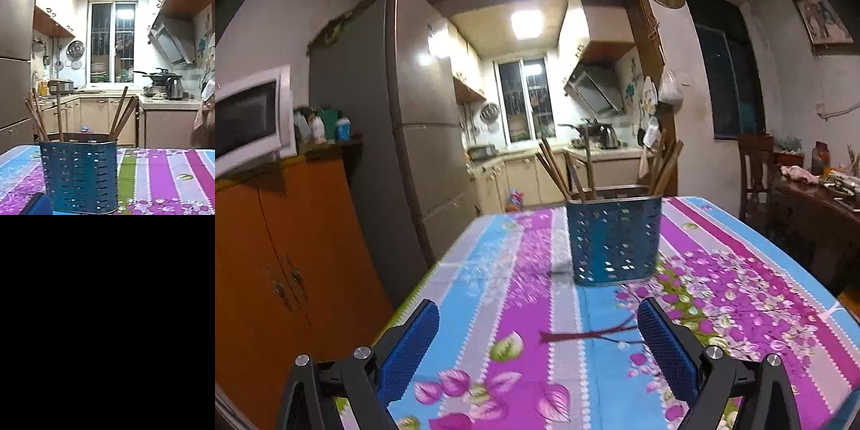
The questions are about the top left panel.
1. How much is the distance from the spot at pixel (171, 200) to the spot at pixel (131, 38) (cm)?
352.0 cm
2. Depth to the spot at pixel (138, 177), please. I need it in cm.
About 60.1 cm.
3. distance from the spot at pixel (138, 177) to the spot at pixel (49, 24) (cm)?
Looks like 259.2 cm.
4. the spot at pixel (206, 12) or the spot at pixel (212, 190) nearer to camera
The nearer one is the spot at pixel (212, 190).
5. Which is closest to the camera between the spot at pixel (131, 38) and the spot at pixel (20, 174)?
Should be the spot at pixel (20, 174).
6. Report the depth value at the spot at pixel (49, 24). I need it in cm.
277.5 cm, roughly.
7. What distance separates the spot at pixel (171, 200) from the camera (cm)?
46.8 cm or so.
